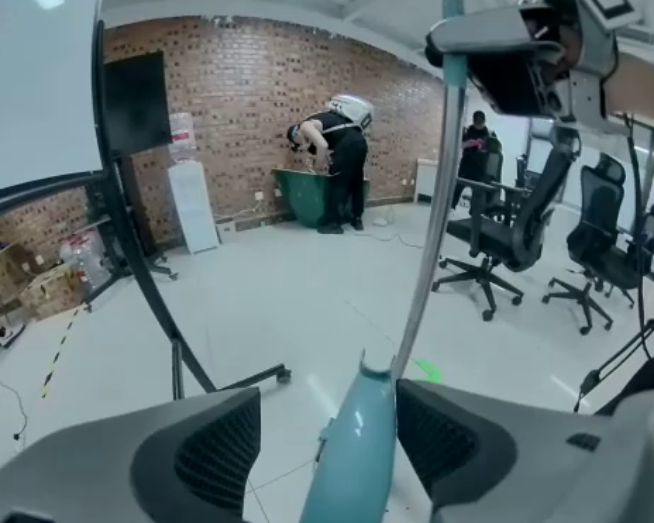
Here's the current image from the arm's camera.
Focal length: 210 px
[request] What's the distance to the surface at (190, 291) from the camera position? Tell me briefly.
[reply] The surface at (190, 291) sits 4.2 feet from the camera.
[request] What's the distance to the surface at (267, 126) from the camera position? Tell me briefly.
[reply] The surface at (267, 126) sits 6.7 feet from the camera.
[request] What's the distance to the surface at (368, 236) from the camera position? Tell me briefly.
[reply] The surface at (368, 236) sits 6.9 feet from the camera.
